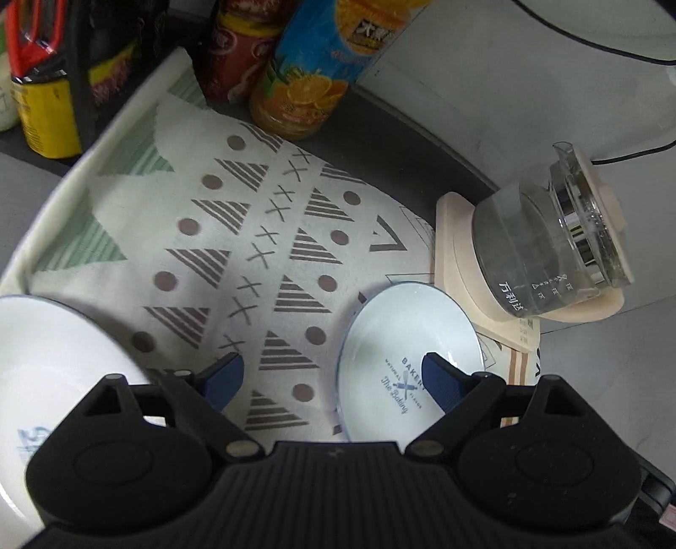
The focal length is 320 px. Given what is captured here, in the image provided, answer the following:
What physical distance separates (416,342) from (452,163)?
22.6 cm

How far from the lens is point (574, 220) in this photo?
20.1 cm

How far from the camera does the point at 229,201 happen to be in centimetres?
23.6

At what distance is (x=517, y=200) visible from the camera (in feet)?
0.84

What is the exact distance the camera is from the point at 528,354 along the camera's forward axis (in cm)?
38.6

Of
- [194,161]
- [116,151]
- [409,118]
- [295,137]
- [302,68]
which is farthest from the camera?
[409,118]

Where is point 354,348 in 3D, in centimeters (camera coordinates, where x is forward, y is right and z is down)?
(24.3, 1.6, 5.4)

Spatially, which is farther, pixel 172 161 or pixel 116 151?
pixel 172 161

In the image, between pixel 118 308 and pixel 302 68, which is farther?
pixel 302 68

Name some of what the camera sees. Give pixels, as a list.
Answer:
- large white plate (50,371)

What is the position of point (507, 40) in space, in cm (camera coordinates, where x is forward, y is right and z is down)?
(20.1, 16.6, -23.0)

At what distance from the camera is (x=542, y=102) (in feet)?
0.81

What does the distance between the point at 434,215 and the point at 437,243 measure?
0.04m

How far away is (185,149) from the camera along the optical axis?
0.741 feet

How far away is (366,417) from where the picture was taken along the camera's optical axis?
23.8 cm

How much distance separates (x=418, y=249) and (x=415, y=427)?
17.8cm

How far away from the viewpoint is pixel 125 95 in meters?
0.15

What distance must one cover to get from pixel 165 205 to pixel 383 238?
0.20m
